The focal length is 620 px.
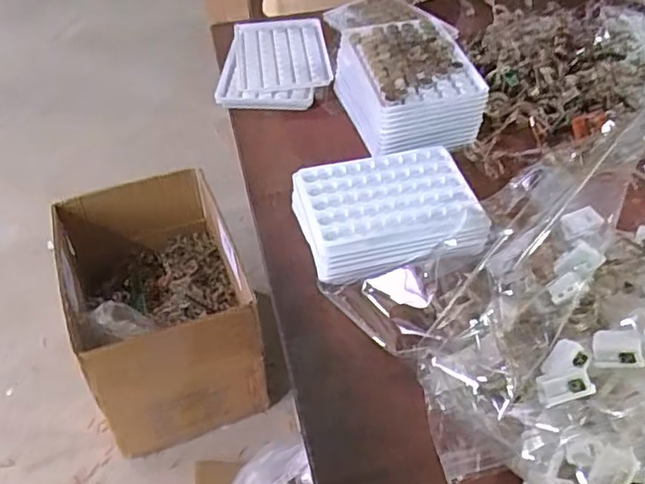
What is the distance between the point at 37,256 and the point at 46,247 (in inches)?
1.42

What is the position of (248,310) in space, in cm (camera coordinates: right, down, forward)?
(-11.4, 10.7, 95.9)

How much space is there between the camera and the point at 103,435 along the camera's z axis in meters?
1.153

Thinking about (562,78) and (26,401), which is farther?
(26,401)

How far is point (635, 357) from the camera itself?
0.345 m

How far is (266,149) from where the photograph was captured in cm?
56.5

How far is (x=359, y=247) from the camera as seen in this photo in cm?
43.9

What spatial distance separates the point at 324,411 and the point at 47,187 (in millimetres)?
1547

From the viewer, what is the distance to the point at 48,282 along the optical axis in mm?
1388

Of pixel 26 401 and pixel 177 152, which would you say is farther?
pixel 177 152

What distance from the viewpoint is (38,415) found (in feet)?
3.947

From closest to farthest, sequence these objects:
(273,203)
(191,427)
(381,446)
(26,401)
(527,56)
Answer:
(381,446) < (273,203) < (527,56) < (191,427) < (26,401)

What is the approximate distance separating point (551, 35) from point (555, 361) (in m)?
0.408

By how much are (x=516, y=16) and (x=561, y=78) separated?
13.5 centimetres

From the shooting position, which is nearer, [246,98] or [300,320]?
[300,320]

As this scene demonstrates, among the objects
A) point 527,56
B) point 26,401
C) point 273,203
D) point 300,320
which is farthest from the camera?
point 26,401

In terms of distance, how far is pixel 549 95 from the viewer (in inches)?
22.50

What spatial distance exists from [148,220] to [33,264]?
37.1cm

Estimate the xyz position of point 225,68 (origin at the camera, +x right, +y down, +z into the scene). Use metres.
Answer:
(-0.105, -0.188, 0.670)

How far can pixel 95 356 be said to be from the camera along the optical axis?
914 millimetres

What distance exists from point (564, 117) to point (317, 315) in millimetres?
313

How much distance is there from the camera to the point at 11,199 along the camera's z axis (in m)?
1.656

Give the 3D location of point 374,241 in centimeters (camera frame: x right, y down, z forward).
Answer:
(3.7, 0.0, 44.0)
